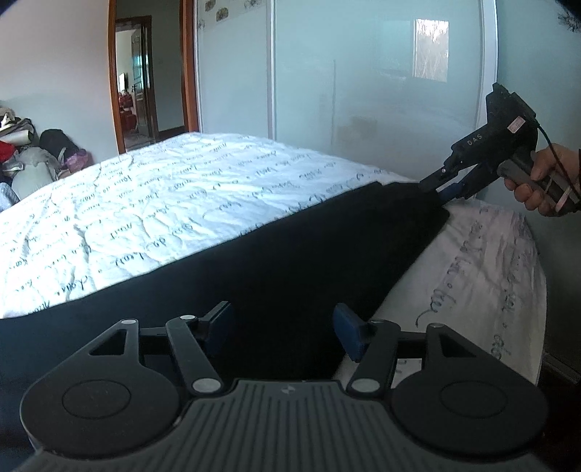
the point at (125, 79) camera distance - 315.3 centimeters
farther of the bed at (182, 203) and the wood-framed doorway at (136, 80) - the wood-framed doorway
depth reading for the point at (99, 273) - 24.7 centimeters
